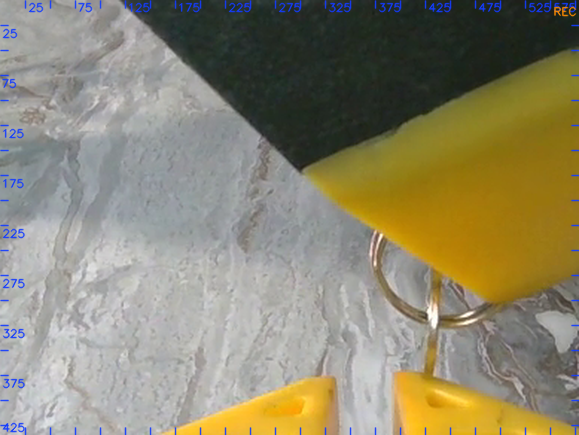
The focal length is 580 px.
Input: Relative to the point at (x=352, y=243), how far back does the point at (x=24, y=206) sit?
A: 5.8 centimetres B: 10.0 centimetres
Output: A
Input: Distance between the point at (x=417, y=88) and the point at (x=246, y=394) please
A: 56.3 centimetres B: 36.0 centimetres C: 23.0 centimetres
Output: C
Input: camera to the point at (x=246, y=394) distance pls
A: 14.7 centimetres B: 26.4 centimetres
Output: B
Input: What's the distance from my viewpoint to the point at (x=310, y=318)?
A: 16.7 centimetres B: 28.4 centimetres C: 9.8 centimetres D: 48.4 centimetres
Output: B
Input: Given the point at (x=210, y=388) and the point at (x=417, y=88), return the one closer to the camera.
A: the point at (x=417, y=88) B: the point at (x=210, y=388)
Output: A
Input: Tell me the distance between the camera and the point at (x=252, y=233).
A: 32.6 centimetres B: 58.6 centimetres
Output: A
